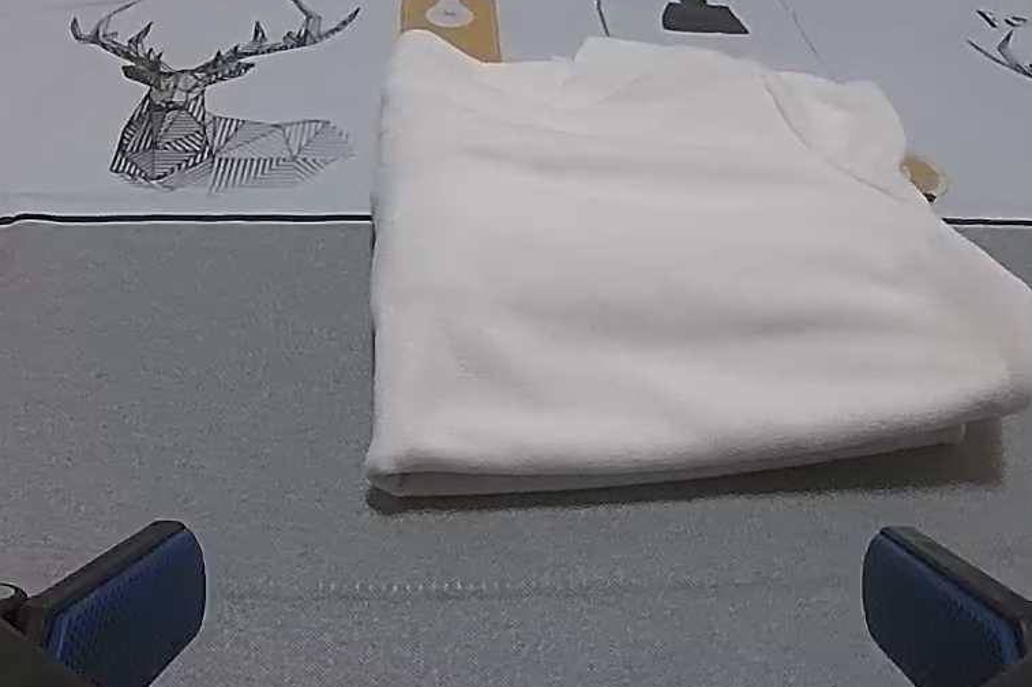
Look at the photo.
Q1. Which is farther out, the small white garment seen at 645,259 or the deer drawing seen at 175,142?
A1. That's the deer drawing.

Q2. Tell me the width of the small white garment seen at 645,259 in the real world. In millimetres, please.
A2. The small white garment seen at 645,259: about 249 mm.

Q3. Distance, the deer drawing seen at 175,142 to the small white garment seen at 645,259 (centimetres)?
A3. I get 27.1 cm.

